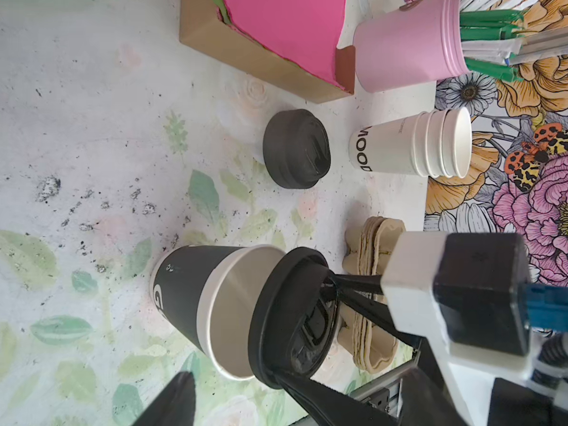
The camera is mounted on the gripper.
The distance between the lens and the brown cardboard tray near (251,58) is 0.312 metres.
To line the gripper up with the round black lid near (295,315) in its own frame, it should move 0.004 metres to the left and 0.052 metres down.
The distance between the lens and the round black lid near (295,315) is 0.194 metres.
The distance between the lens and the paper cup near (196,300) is 0.210 metres.
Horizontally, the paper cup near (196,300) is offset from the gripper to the left.
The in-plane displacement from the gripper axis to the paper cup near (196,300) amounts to 0.070 metres to the left and 0.056 metres down.
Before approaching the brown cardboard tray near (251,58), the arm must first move 0.049 metres to the left and 0.071 metres up.
